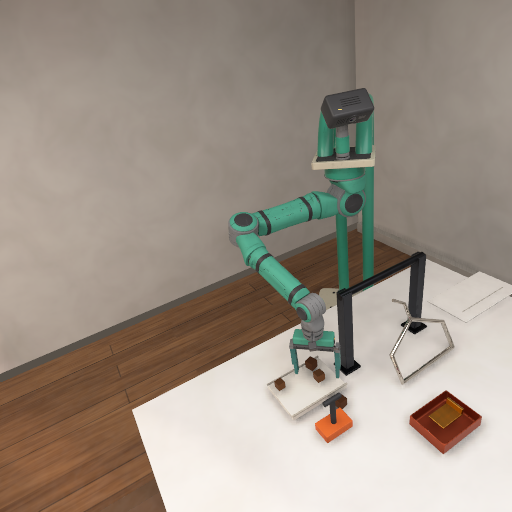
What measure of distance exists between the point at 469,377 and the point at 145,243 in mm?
2354

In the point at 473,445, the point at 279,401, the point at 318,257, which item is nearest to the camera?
the point at 473,445

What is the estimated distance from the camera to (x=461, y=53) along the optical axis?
7.898 feet

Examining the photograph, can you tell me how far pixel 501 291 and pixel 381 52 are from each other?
2.129 m

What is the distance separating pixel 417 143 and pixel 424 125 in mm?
148

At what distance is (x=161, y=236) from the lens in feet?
9.907

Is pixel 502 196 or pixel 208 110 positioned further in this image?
pixel 208 110

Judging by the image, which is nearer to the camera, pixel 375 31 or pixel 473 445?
pixel 473 445

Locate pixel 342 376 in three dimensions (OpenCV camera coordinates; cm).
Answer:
(30.6, 42.6, 136.9)

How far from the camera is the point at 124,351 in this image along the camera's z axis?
2816 millimetres

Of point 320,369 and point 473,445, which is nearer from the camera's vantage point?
point 473,445

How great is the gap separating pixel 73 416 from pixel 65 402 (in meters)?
0.155

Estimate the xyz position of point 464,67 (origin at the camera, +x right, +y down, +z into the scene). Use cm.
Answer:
(130.6, -118.0, 242.2)

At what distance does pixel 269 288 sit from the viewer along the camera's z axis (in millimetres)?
3234

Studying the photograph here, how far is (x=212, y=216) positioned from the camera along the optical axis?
10.413ft

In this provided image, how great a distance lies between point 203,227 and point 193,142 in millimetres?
681

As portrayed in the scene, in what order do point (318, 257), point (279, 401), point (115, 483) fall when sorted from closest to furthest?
point (279, 401) < point (115, 483) < point (318, 257)

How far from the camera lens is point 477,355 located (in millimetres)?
1361

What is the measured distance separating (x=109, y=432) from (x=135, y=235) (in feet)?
4.458

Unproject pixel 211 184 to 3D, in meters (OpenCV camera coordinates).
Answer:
(-0.352, -0.566, 3.063)

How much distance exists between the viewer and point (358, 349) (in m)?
1.468

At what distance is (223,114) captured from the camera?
9.507 feet

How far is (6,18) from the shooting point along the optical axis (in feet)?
6.898
